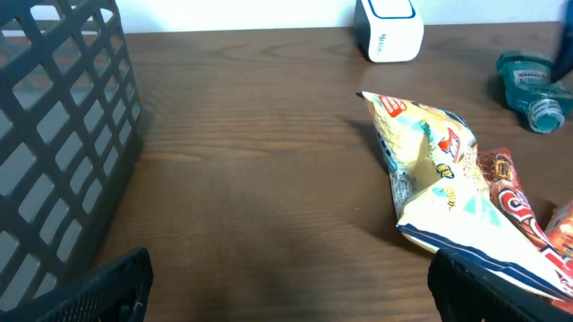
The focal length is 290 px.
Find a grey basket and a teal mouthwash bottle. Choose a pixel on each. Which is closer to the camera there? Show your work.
Grey basket: at (70, 107), depth ≈ 17.7 cm
Teal mouthwash bottle: at (540, 99), depth ≈ 35.2 cm
Compare the depths: 17.7 < 35.2
Closer: grey basket
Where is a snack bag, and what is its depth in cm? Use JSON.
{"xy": [450, 218], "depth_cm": 18.2}
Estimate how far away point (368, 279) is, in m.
0.226
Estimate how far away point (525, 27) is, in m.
0.601
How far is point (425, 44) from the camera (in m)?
0.529
